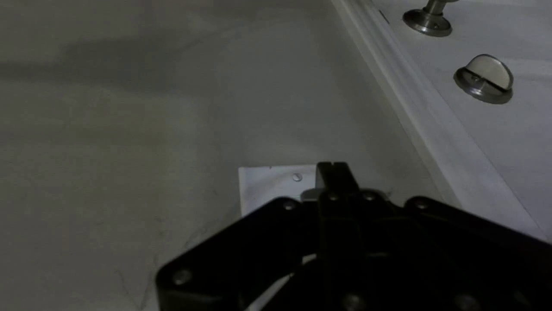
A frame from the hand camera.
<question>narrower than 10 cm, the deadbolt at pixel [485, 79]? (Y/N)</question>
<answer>Y</answer>
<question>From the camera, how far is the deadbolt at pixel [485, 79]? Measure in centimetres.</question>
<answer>34.7 cm</answer>
